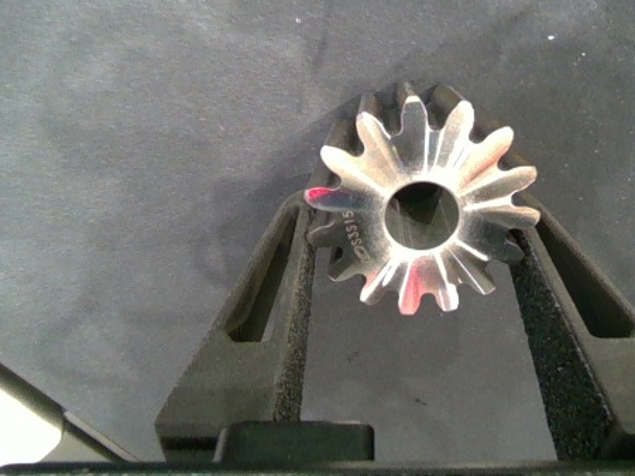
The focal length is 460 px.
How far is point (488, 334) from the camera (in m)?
0.16
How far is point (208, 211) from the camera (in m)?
0.14
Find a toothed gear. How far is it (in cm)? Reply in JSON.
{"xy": [426, 158], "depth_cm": 9.4}
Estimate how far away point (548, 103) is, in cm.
11.9
